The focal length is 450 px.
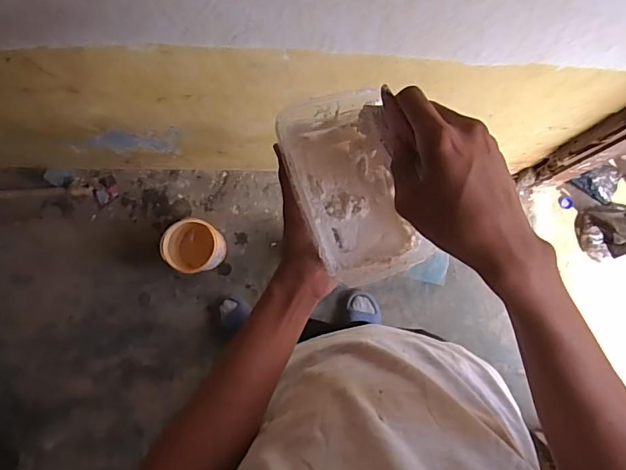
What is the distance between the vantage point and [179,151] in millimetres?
1280

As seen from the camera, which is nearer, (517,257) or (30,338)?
(517,257)

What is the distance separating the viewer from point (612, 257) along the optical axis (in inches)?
53.90

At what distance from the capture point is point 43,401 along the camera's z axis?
1.498 meters

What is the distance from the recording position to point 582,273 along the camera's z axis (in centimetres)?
143.7

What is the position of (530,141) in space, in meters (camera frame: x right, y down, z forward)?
(0.561, -0.242, 1.106)

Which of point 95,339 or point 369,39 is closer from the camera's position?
point 369,39

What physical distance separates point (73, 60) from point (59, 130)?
0.411m

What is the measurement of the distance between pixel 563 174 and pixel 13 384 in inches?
71.39

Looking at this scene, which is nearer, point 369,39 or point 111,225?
point 369,39

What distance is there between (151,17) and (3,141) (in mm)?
898

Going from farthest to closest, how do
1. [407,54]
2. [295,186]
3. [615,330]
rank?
[615,330], [407,54], [295,186]

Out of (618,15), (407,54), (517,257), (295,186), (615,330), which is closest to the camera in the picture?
(517,257)

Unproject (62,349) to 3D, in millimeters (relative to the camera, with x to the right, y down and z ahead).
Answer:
(-789, 361, 1506)

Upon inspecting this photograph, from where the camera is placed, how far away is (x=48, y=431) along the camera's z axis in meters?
1.487

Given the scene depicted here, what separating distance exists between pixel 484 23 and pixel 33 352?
1.597 metres

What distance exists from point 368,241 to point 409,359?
12.8cm

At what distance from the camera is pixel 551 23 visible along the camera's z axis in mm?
612

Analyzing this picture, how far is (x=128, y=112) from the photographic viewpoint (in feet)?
3.376

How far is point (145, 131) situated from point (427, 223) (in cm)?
102.8

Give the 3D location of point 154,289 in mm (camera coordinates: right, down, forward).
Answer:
(-504, 171, 1489)

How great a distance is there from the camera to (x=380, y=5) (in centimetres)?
58.9

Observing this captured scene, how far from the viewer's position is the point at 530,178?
4.492ft
